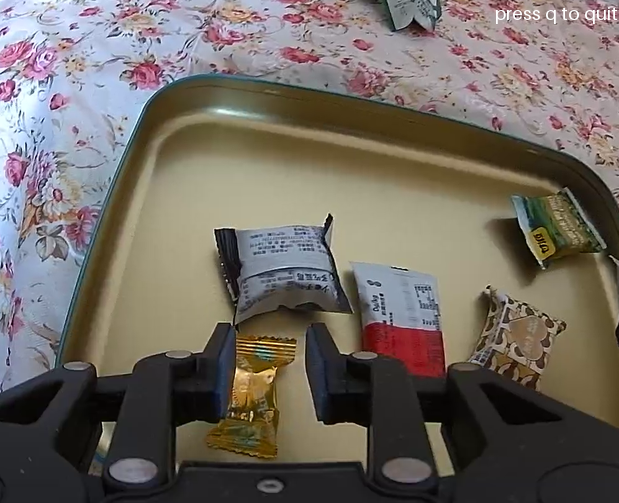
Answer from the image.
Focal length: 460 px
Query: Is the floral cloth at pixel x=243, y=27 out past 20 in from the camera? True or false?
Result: False.
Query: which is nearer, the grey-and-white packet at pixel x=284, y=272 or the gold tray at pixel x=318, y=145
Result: The grey-and-white packet.
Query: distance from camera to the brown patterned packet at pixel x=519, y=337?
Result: About 8.5 in.
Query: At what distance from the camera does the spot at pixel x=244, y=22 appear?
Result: About 12.2 in.
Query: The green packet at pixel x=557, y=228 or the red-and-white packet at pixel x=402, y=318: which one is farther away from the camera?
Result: The green packet.
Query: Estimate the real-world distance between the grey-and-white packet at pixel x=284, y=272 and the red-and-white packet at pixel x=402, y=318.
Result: About 2.4 in.
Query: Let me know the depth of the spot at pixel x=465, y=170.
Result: About 11.5 in.
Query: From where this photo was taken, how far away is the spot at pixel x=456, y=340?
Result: About 9.1 in.
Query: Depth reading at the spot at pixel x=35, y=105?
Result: About 9.9 in.
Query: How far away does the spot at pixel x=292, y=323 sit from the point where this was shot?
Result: About 8.4 in.
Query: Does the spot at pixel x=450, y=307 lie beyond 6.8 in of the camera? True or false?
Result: True.
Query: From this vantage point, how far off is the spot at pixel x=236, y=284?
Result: About 8.1 in.
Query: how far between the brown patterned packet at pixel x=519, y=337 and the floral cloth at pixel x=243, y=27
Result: About 10.8 in.
